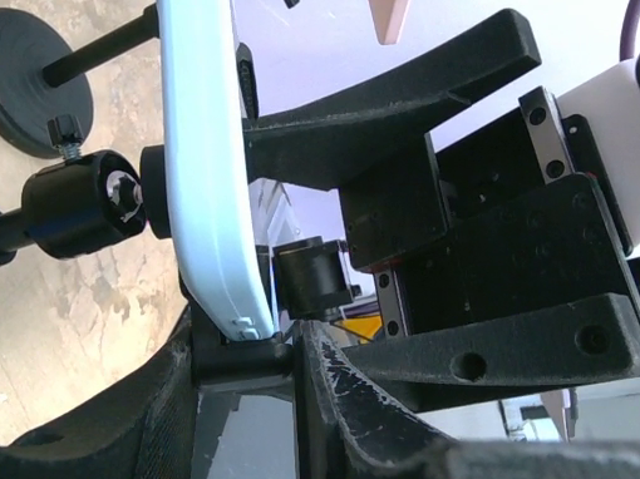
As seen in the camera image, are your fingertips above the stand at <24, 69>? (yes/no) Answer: no
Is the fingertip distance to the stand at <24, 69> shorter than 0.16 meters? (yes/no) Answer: no
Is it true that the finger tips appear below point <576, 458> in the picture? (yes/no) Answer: no
